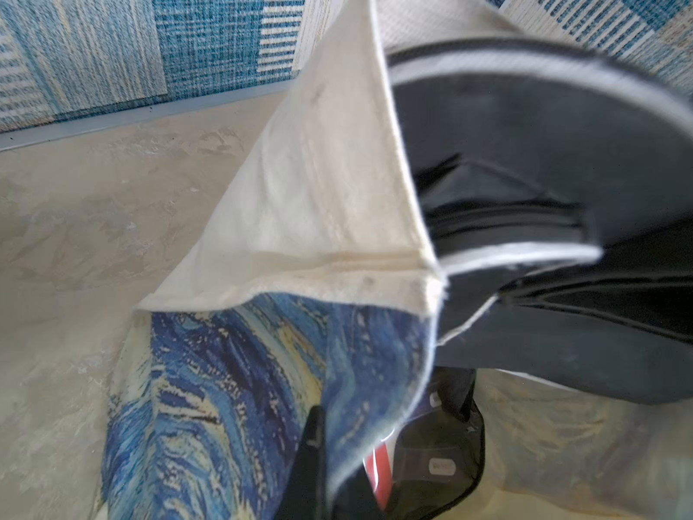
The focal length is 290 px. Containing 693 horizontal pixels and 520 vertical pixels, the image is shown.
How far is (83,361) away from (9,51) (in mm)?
284

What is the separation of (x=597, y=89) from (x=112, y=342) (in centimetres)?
34.3

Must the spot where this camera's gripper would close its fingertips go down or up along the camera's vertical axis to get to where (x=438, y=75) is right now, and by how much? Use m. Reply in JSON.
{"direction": "up", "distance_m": 0.089}

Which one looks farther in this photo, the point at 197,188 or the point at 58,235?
the point at 197,188

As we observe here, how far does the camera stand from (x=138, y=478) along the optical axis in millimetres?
224

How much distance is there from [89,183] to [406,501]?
427 mm

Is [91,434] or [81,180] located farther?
[81,180]

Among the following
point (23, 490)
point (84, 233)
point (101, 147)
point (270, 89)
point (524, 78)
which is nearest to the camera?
point (524, 78)

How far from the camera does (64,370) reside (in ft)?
0.765

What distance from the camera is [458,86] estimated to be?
2.81 inches

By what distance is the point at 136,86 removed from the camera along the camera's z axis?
349mm

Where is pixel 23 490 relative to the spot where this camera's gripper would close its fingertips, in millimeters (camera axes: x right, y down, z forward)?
(-230, 110, 105)

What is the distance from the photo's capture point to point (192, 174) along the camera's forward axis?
1.120 feet

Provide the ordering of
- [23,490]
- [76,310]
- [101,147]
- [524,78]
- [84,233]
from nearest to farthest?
[524,78] → [23,490] → [76,310] → [84,233] → [101,147]

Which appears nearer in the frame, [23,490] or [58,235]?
[23,490]

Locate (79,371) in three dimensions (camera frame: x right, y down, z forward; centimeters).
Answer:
(-22.8, 8.9, 23.6)

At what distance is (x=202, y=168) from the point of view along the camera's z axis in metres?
0.350

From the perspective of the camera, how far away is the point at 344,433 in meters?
0.077

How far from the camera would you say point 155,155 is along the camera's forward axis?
0.332 m

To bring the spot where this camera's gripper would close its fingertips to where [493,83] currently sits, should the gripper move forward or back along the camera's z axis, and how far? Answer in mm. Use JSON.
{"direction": "back", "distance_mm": 25}

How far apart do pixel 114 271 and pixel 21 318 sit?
0.245 ft

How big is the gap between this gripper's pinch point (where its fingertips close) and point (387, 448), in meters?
0.210

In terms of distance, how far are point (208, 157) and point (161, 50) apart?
13.0 cm

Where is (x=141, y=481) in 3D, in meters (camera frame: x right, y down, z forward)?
(-0.162, 0.164, 0.224)

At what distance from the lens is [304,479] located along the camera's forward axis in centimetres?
6.6

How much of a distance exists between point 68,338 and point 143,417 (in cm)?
9.4

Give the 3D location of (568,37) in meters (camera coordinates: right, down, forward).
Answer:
(0.380, -0.357, 0.513)
